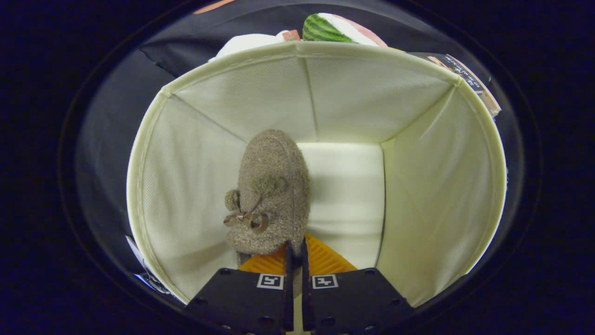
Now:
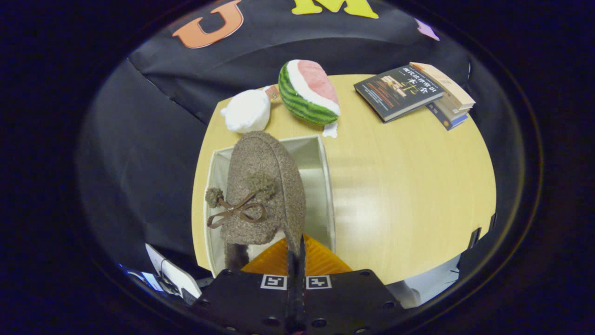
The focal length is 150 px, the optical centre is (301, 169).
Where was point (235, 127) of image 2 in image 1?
hidden
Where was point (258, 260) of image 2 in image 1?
on the gripper
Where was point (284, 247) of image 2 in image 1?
on the gripper
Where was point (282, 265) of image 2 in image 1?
on the gripper
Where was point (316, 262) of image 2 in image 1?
on the gripper
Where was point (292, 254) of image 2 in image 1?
on the gripper
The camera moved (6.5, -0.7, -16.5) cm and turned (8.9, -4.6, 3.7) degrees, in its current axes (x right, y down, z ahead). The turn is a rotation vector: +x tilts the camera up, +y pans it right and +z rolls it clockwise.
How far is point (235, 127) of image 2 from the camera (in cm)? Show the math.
In image 1: hidden, so can't triangulate
Depth: about 37.2 cm
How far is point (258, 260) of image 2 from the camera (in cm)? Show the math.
In image 1: it moves with the camera, so can't triangulate
Depth: about 8.5 cm
